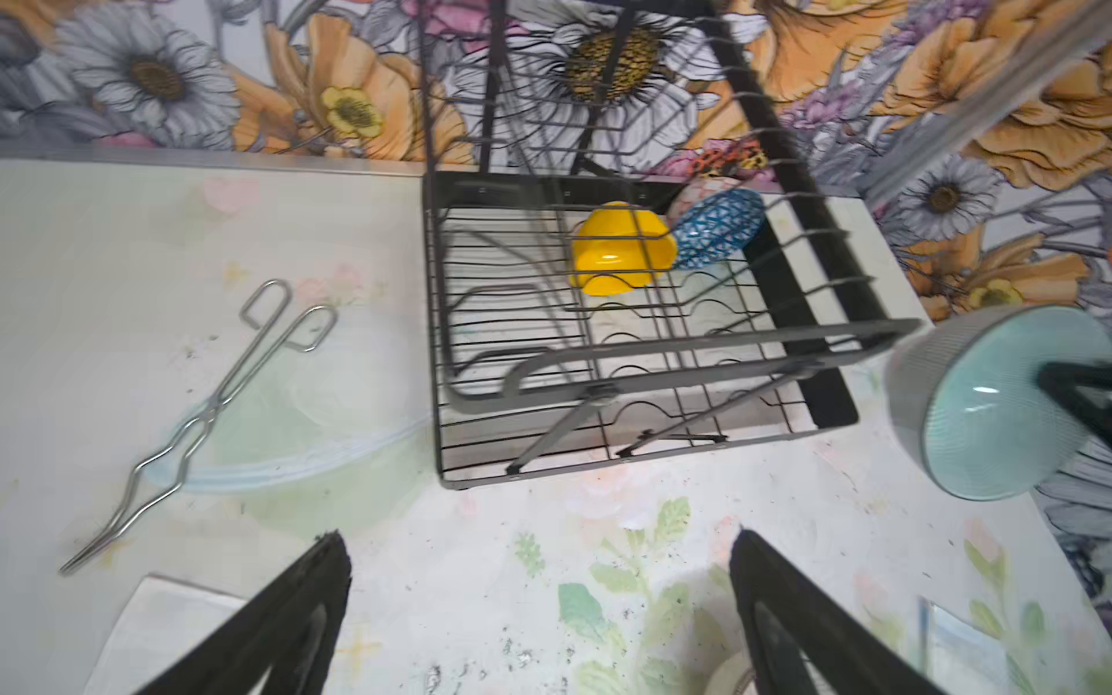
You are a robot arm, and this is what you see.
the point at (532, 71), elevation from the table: 10.8 cm.
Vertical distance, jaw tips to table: 26.8 cm.
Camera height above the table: 37.2 cm.
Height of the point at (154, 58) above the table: 7.5 cm.
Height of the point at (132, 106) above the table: 2.5 cm.
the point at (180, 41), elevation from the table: 9.4 cm.
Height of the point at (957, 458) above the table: 19.9 cm.
